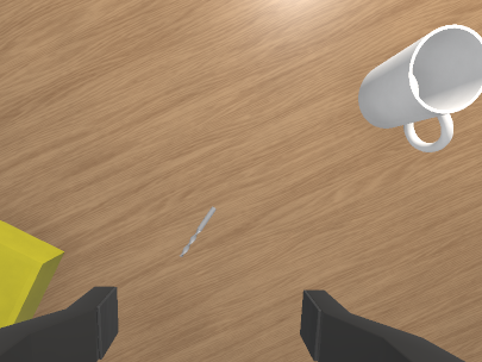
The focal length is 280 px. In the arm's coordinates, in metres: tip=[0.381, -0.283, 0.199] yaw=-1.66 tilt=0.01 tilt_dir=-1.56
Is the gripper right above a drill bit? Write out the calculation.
Drill bit: pixel (199, 230)
Where the gripper would land: (211, 223)
Gap right in the picture ≈ -0.015 m
Gap up in the picture ≈ -0.008 m
Picture right, in the arm's axes = (cos(yaw), sin(yaw)) = (cos(-1.66), sin(-1.66)) = (-0.089, -0.996)
Picture up, in the arm's axes = (-sin(yaw), cos(yaw)) = (0.996, -0.089)
Move = gap right · picture right + gap up · picture up = -0.015 · (-0.089, -0.996) + (-0.008) · (0.996, -0.089) = (-0.007, 0.016) m
Target = tip + move = (0.381, -0.283) + (-0.007, 0.016) = (0.374, -0.267) m
Length of the move = √((-0.007)² + 0.016²) = 0.017 m
Lined up (within 0.02 m)? 0.017 < 0.02, so yes
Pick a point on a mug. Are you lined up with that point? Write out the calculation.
Mug: pixel (436, 80)
Where the gripper would land: (211, 223)
Gap right in the picture ≈ 0.250 m
Gap up in the picture ≈ 0.176 m
Picture right, in the arm's axes = (cos(yaw), sin(yaw)) = (cos(-1.66), sin(-1.66)) = (-0.089, -0.996)
Picture up, in the arm's axes = (-sin(yaw), cos(yaw)) = (0.996, -0.089)
Move = gap right · picture right + gap up · picture up = 0.250 · (-0.089, -0.996) + 0.176 · (0.996, -0.089) = (0.153, -0.265) m
Target = tip + move = (0.381, -0.283) + (0.153, -0.265) = (0.534, -0.548) m
Length of the move = √(0.153² + (-0.265)²) = 0.306 m
Lined up (within 0.02 m)? 0.306 ≥ 0.02, so no
